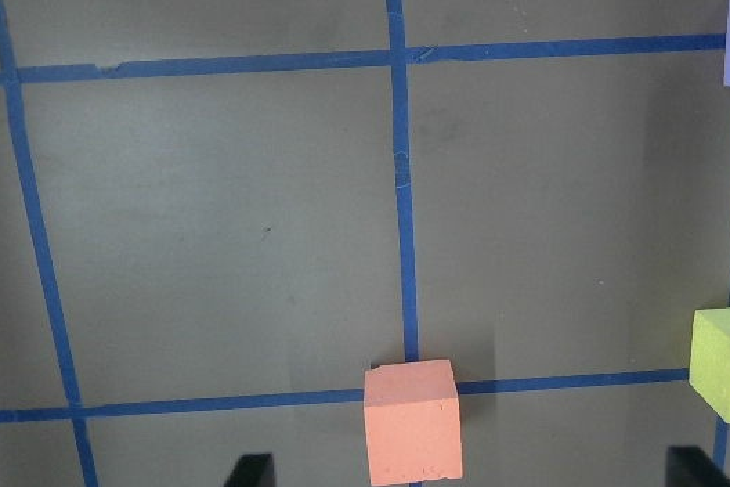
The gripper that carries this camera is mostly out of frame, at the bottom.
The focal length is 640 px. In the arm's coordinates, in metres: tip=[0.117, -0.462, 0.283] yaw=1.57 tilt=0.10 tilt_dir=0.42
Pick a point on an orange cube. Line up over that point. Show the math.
Orange cube: at (411, 399)
Where the gripper would land: (419, 231)
Error right in the picture ≈ -0.009 m
Error up in the picture ≈ -0.099 m
Picture right, in the arm's axes = (cos(yaw), sin(yaw)) = (cos(1.57), sin(1.57)) = (0.001, 1.000)
Picture up, in the arm's axes = (-sin(yaw), cos(yaw)) = (-1.000, 0.001)
Move = error right × picture right + error up × picture up = -0.009 × (0.001, 1.000) + (-0.099) × (-1.000, 0.001) = (0.099, -0.009) m
Goal = tip + move = (0.117, -0.462) + (0.099, -0.009) = (0.216, -0.471) m
Distance to move = √(0.099² + (-0.009)²) = 0.099 m
Lined up before the move (within 0.02 m)? 0.099 ≥ 0.02, so no
